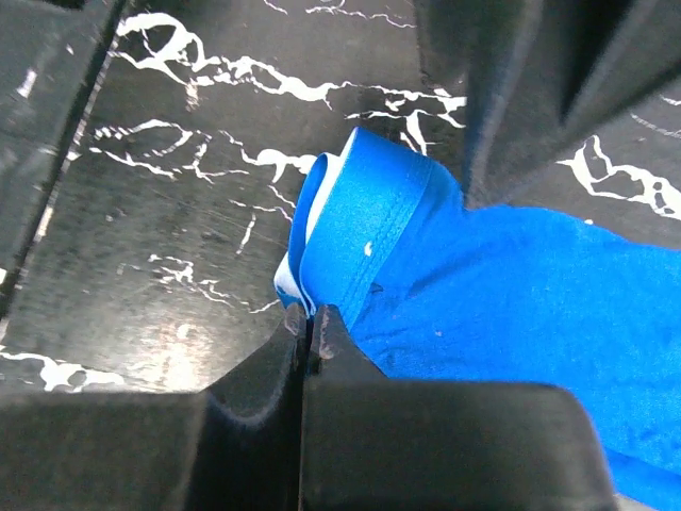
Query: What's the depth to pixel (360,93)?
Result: 0.195 m
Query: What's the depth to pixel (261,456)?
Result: 0.050 m
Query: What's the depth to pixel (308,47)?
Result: 0.197 m
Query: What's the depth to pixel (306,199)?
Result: 0.160 m
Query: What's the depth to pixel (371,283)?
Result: 0.161 m
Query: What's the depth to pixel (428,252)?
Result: 0.168 m
